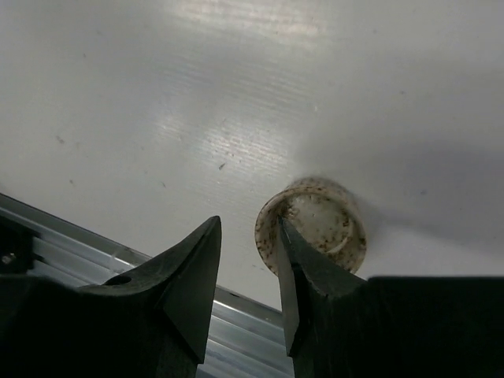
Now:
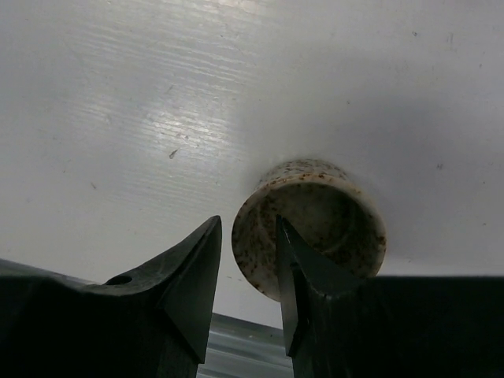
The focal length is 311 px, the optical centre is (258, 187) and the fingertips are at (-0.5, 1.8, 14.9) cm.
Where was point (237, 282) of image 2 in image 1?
[259, 270]
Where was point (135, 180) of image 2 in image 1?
[193, 183]
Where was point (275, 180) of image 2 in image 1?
[287, 189]
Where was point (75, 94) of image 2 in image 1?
[159, 119]
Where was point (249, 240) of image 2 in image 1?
[268, 233]
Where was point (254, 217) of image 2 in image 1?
[275, 218]
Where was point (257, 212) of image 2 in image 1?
[277, 214]
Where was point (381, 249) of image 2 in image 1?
[362, 248]
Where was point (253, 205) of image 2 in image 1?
[271, 206]
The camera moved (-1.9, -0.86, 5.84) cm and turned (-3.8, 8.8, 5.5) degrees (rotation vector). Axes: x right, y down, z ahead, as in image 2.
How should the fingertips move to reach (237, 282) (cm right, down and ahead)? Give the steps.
In image 1: (259, 270)
Lens distortion: small
With the camera's turn undone = (259, 270) rotated by (3.8, -8.8, -5.5) degrees = (218, 251)
Shift in y = 251 - 282 = -31 px
Pixels from centre = 251 - 187 = 64 px
Depth = (focal length × move down - pixels from centre × move ahead) / shift = (311 × (-0.86) - 64 × 5.84) / (-31) = (-267.46 - 373.76) / (-31) = -641.22 / (-31) = 20.7 cm
Right of the camera = (x - centre x) × depth / focal length = (237 - 258) × 20.7 / 311 = -1.4 cm
Down from the camera = (y - centre y) × depth / focal length = (282 - 187) × 20.7 / 311 = 6.3 cm
From the fingertips = (right, down, depth) - fingertips = (-1.4, 6.3, 20.7) - (-0.5, 1.8, 14.9) = (-0.9, 4.5, 5.8) cm
Would closing now pinch that exact spot? no
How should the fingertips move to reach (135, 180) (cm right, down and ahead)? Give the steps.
In image 1: (193, 183)
Lens distortion: small
With the camera's turn undone = (193, 183) rotated by (3.8, -8.8, -5.5) degrees = (140, 171)
Shift in y = 171 - 180 = -9 px, too small to triangulate
Estimated depth ≈ 18.8 cm
Right of the camera = (x - centre x) × depth / focal length = (135 - 258) × 18.8 / 311 = -7.4 cm
Down from the camera = (y - centre y) × depth / focal length = (180 - 187) × 18.8 / 311 = -0.4 cm
From the fingertips = (right, down, depth) - fingertips = (-7.4, -0.4, 18.8) - (-0.5, 1.8, 14.9) = (-6.9, -2.2, 3.9) cm
Would closing now pinch that exact spot? no
